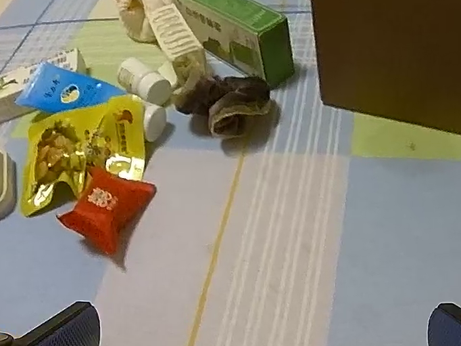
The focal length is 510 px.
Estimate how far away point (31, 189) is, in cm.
35.1
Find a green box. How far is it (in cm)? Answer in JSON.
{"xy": [236, 28], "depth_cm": 36.8}
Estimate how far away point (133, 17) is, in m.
0.444
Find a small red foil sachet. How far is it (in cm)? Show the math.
Pixel: (109, 202)
Edge pixels: (84, 189), (130, 220)
Size in the image = sqrt((130 - 84)^2 + (220 - 189)^2) = 55 px
Actual size: about 3.6 cm
Depth = focal length * actual size / size in the image = 510 * 3.6 / 55 = 33.4 cm
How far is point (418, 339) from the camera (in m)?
0.259
